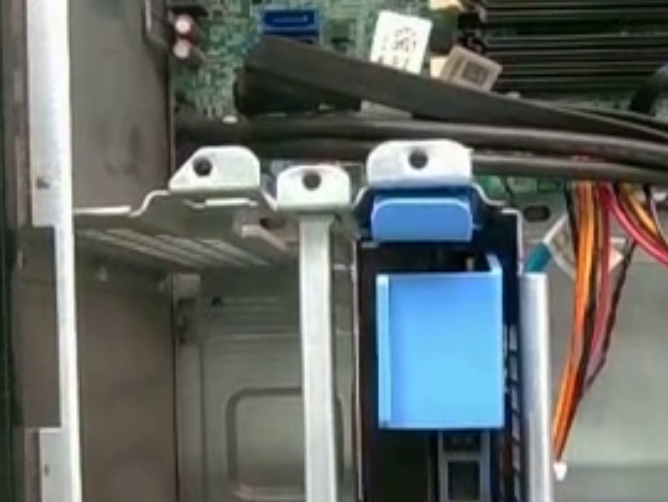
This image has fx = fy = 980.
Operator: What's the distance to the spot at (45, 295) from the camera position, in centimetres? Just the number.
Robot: 16.1
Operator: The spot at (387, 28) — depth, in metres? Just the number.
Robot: 0.242
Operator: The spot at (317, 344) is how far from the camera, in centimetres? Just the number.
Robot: 16.8
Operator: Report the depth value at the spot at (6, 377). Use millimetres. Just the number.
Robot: 152
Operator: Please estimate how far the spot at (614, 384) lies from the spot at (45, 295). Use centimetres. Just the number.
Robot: 20.8
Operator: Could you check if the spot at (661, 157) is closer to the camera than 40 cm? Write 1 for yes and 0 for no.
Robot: 1
